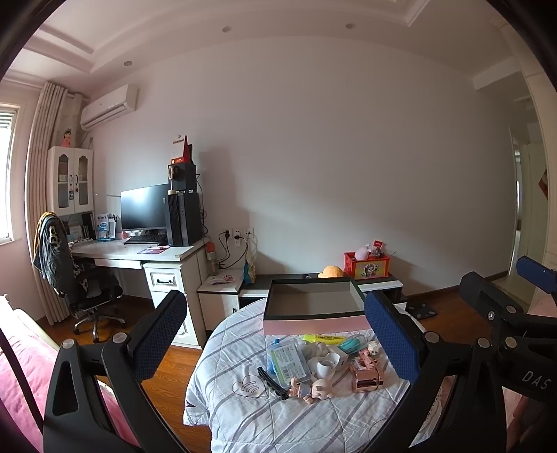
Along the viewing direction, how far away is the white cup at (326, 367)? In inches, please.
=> 12.1 in.
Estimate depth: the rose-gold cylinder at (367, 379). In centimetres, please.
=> 27.5 cm.
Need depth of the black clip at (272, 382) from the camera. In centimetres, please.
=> 31.7 cm.
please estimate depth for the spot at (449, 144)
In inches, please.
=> 57.5 in.
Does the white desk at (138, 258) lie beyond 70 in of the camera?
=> No.
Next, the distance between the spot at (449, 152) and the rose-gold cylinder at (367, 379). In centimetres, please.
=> 220.8 cm.
